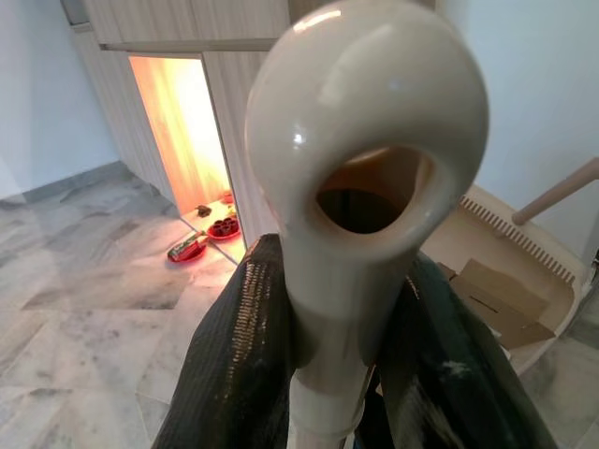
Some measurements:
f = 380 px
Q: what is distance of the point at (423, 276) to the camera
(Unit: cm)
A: 7.0
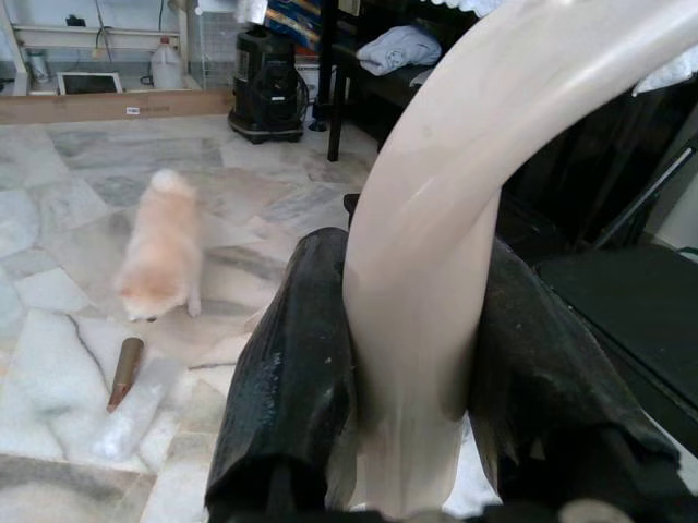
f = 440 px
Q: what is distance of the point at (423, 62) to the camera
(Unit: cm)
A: 131.0
